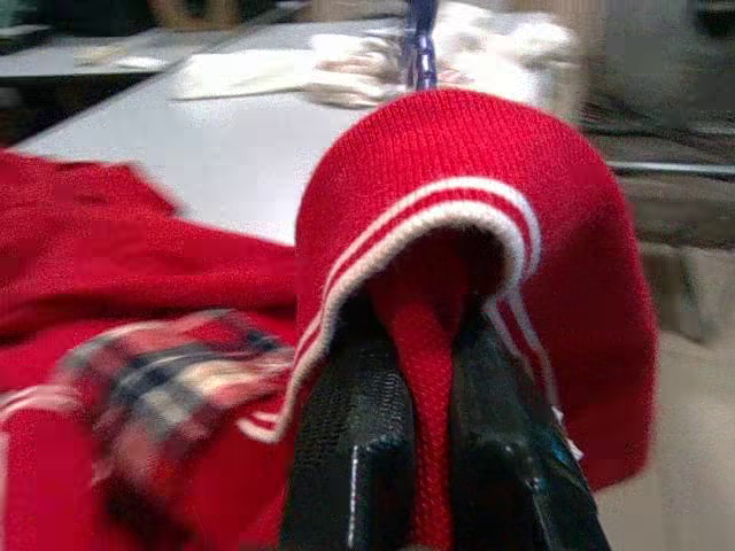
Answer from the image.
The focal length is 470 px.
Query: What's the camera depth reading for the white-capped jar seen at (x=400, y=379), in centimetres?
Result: Not in frame.
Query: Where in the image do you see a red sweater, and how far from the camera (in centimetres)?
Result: (x=482, y=229), 6.5 cm
